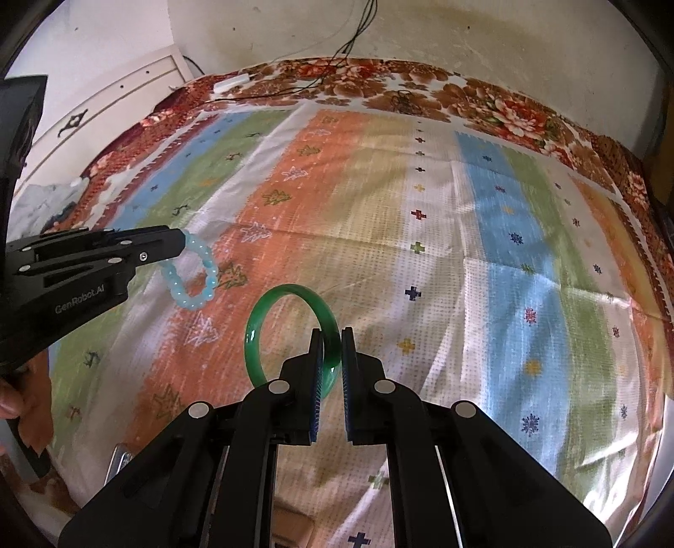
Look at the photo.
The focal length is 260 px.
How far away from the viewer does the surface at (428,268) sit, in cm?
Somewhere near 26.0 cm.
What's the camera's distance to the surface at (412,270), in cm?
Roughly 25.9 cm from the viewpoint.
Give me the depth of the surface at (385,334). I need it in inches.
It's about 8.7 in away.
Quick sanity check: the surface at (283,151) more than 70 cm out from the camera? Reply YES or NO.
NO.
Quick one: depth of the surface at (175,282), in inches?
It's about 5.9 in away.
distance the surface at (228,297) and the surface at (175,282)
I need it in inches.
That's roughly 3.9 in.
